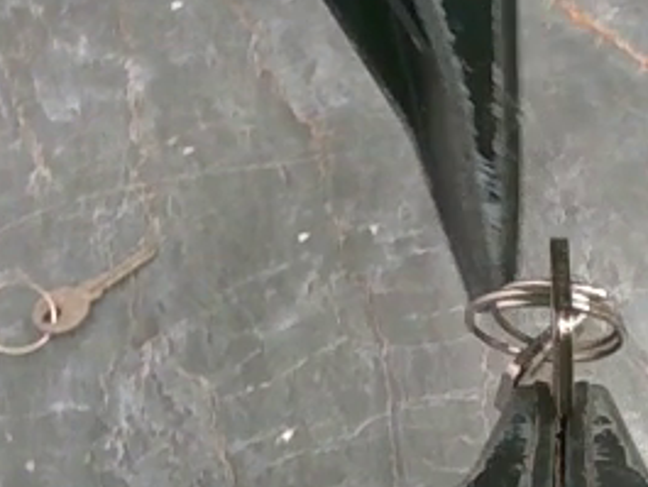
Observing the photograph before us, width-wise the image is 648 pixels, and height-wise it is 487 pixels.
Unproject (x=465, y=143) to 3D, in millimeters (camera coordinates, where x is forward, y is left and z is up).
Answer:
(129, -18, 12)

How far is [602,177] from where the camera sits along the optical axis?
14.54 inches

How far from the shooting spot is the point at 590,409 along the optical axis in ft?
0.418

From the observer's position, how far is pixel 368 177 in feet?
1.256

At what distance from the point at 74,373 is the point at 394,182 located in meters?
0.121

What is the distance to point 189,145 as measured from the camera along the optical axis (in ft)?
1.313

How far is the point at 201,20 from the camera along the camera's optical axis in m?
0.433

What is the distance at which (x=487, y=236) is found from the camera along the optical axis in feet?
0.446

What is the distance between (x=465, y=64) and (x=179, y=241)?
266 mm

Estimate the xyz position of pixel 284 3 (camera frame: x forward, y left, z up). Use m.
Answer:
(0.434, 0.013, 0.094)

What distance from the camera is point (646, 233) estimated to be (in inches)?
13.93

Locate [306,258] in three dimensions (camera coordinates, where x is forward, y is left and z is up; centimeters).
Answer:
(36.8, 0.4, -0.5)

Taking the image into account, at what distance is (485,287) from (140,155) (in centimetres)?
27.4

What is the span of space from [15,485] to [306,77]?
6.83 inches

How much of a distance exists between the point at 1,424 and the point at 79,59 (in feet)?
0.482

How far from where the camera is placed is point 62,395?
35.3 centimetres

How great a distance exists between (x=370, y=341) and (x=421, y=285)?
0.085 ft

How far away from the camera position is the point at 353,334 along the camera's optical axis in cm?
35.0
